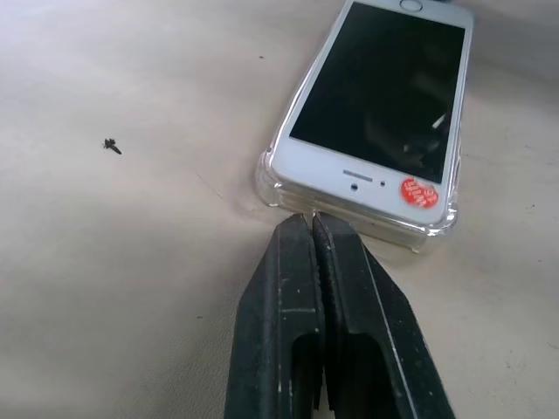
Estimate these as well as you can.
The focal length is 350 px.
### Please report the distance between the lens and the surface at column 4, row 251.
9.7cm.

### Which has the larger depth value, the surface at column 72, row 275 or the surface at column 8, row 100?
The surface at column 8, row 100.

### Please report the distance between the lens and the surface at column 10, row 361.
8.5cm.

